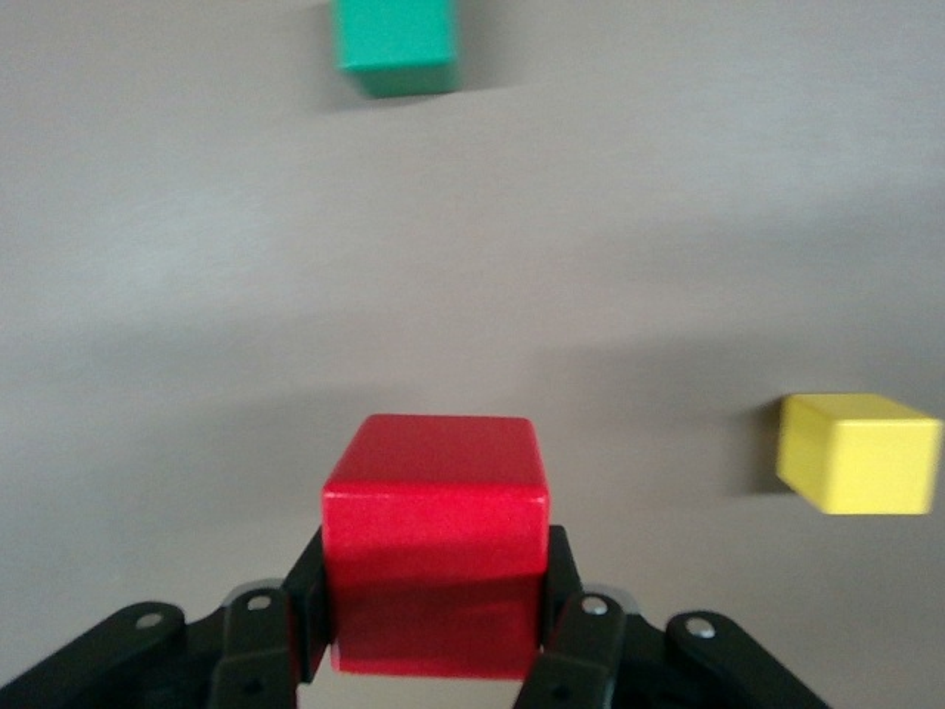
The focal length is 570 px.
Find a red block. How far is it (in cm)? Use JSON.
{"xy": [434, 501], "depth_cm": 12.3}
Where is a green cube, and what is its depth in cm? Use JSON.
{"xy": [394, 45], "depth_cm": 24.6}
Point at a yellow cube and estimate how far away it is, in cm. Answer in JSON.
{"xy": [858, 454], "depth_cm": 27.4}
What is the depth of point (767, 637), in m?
0.351
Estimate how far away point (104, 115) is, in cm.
30.4
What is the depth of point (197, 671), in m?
0.104
